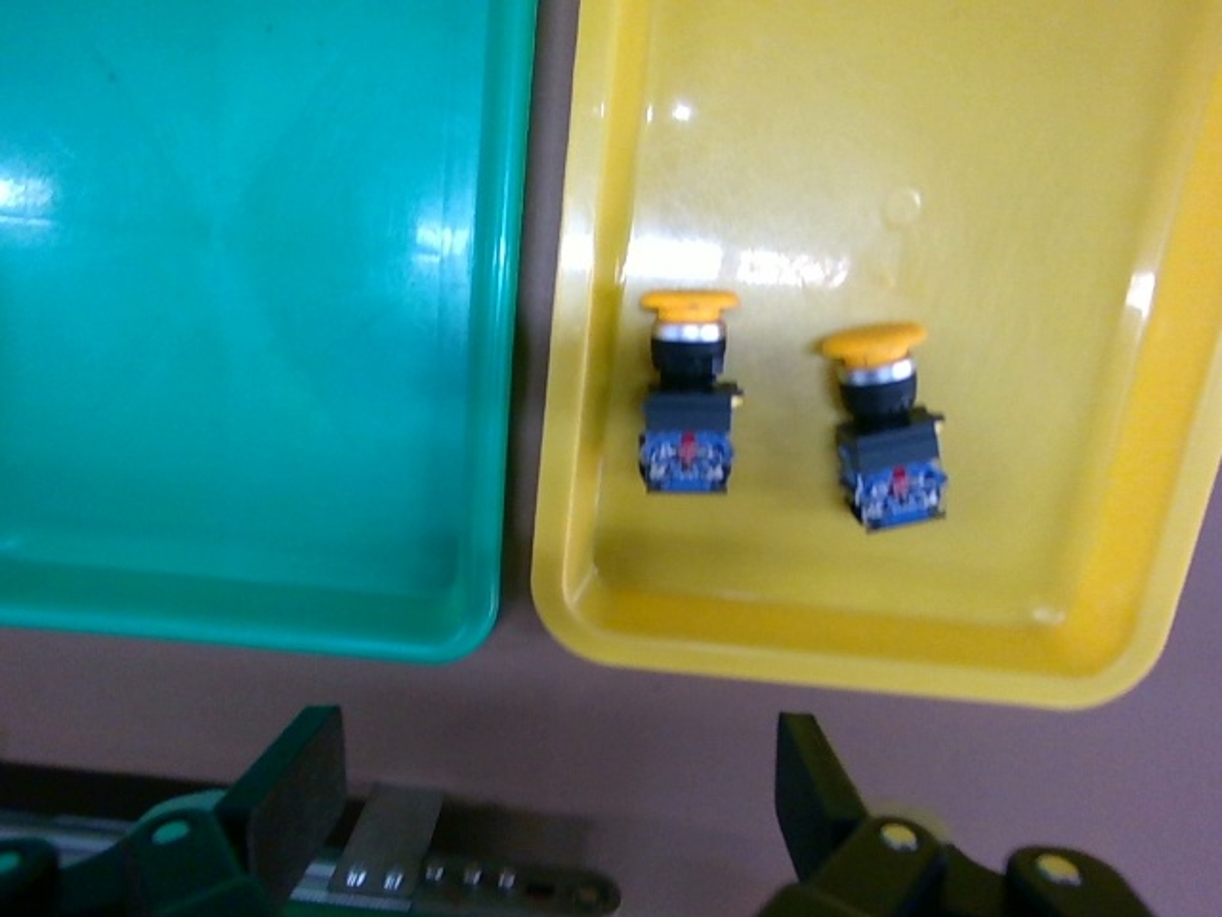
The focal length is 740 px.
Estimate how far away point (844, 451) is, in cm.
30.2
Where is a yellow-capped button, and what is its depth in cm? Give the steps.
Location: (871, 344)
Edges: (825, 355), (926, 335)
Size in the image = sqrt((926 - 825)**2 + (355 - 335)**2) = 103 px
True size ~ 3.9 cm
Depth = focal length * true size / size in the image = 740 * 3.9 / 103 = 28.0 cm
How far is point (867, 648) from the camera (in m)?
0.317
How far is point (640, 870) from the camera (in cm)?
35.8
